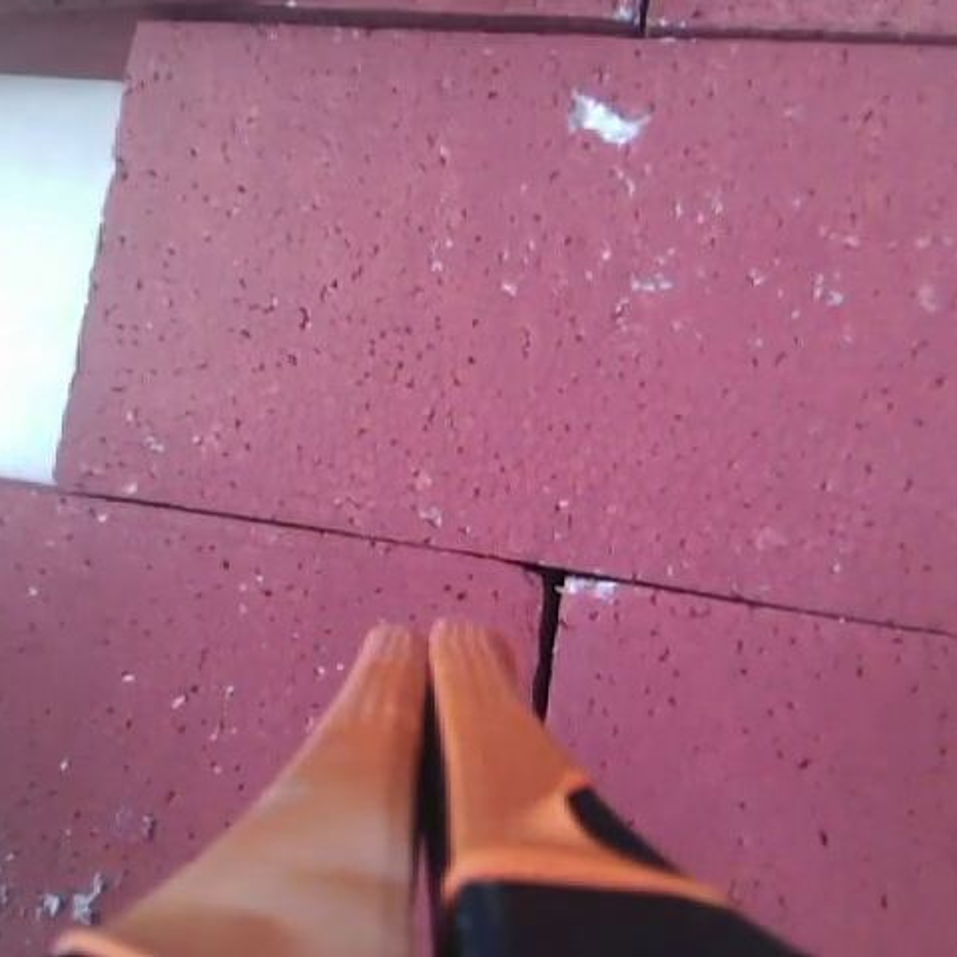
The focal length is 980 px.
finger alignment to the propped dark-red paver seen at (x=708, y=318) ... 0.060 metres to the right, then 0.022 metres up
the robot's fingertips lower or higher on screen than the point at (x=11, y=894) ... higher
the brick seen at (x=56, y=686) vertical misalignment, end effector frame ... 0.068 metres down
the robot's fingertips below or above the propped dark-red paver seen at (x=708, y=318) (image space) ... below
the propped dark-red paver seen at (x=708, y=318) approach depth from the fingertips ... 0.105 metres
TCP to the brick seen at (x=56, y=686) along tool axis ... 0.102 metres
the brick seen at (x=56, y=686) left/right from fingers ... 0.090 metres to the left
